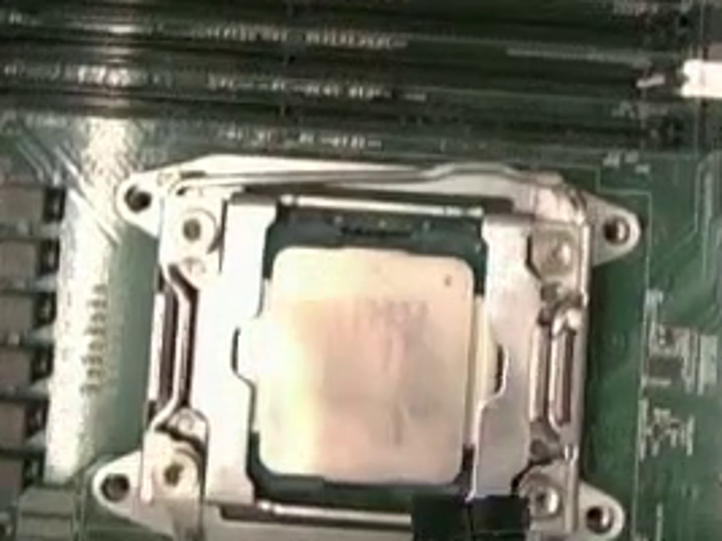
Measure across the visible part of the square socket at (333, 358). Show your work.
Actual size ≈ 8.2 cm
Edge pixels: (152, 351), (584, 369)
Size in the image = √((584 − 152)² + (369 − 351)²) = 432 px
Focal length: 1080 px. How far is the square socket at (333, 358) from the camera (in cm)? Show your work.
Depth = focal length × actual size / size in the image = 1080 × 8.2 / 432 = 20.5 cm
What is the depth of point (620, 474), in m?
0.208
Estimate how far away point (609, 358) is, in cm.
21.0
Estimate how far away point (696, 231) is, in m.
0.212
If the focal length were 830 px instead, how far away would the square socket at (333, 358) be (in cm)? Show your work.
Depth = focal length × actual size / size in the image = 830 × 8.2 / 432 = 15.8 cm
